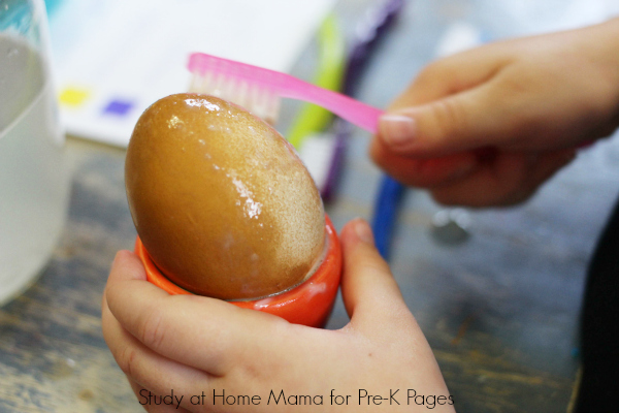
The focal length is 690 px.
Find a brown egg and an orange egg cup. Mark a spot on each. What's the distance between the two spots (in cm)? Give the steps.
Brown egg: at (222, 199), depth ≈ 15.5 cm
Orange egg cup: at (286, 302), depth ≈ 16.4 cm
Difference across the image ≈ 2.8 cm
Depth difference = 16.4 − 15.5 = 0.9 cm
Straight-line distance = √(difference across the image² + depth difference²) = √(2.8² + 0.9²) = 2.9 cm
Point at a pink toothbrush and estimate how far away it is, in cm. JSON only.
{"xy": [270, 88], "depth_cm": 20.7}
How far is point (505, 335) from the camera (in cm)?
22.0
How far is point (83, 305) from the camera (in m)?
0.218
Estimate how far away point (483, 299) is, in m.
0.231
